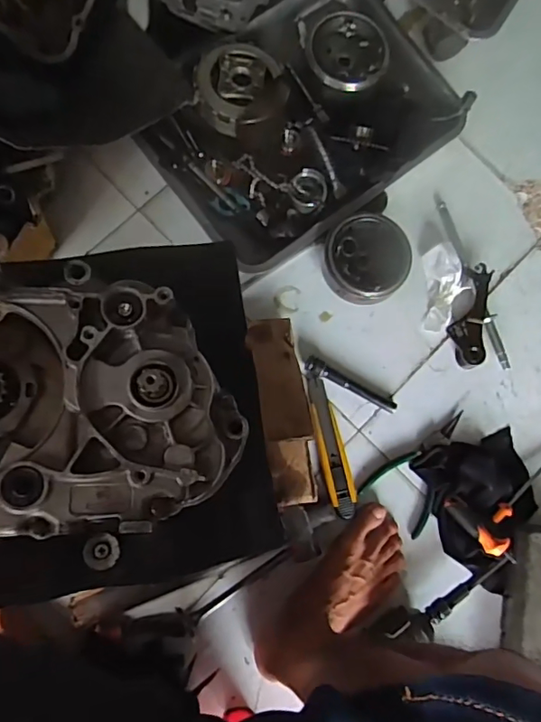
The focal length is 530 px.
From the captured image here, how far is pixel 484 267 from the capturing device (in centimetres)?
70.4

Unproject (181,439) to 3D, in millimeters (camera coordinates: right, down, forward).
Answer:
(-60, 53, 357)

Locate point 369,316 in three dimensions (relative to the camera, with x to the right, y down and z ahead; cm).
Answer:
(13.1, -5.7, 69.6)

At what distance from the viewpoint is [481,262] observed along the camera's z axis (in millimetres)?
710

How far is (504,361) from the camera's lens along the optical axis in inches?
26.85

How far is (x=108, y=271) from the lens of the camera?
0.488 m

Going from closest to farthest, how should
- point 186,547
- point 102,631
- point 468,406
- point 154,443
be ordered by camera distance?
point 154,443
point 186,547
point 102,631
point 468,406

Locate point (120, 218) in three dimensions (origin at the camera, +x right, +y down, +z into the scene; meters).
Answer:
(-0.190, -0.181, 0.699)

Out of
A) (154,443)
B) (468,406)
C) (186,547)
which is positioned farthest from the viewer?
(468,406)

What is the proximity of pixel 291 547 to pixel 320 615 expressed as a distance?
0.085 metres

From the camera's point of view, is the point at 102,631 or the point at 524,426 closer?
the point at 102,631

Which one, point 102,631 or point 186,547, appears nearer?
point 186,547

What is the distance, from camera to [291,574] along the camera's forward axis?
0.613m

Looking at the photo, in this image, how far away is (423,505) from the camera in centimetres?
64.8

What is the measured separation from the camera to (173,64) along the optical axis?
2.264 ft

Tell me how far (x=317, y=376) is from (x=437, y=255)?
0.748 feet

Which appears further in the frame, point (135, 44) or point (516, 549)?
point (135, 44)

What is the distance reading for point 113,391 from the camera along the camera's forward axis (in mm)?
356

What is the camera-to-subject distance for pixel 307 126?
0.665 m

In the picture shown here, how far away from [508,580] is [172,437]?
49.8cm

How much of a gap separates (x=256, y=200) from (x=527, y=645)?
0.636m

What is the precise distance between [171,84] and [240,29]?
5.19 inches

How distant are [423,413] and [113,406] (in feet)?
1.436
